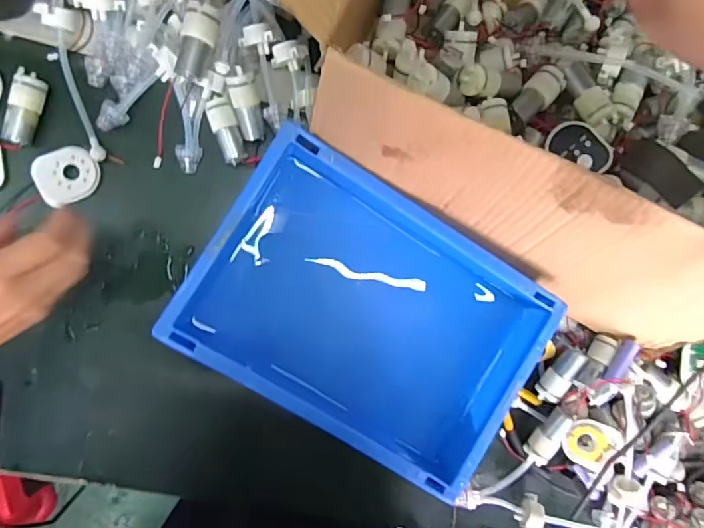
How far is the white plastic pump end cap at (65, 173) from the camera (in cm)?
46.8
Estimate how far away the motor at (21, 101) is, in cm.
45.8
